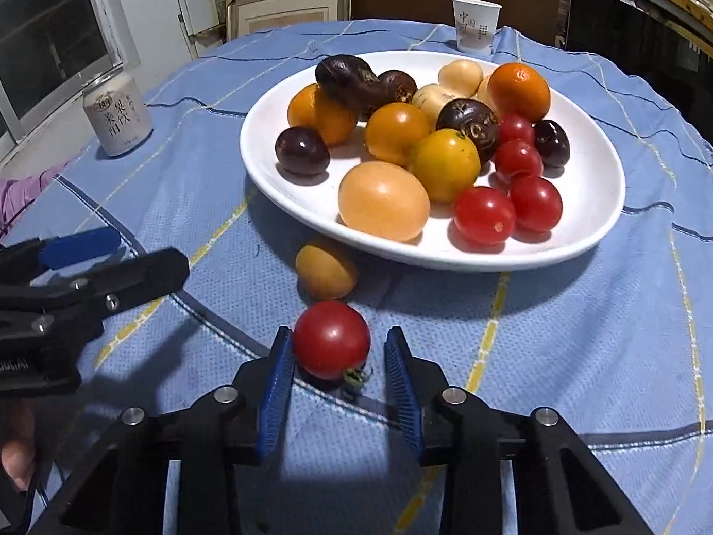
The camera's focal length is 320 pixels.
- Along the viewing direction, how far away is the white plate?
(A) 0.148 meters
(B) 0.086 meters
(C) 0.028 meters
(D) 0.049 meters
- A
- Is the red tomato at pixel (332, 337) small enough across to fit a 0.041 meters opening?
(A) No
(B) Yes
- B
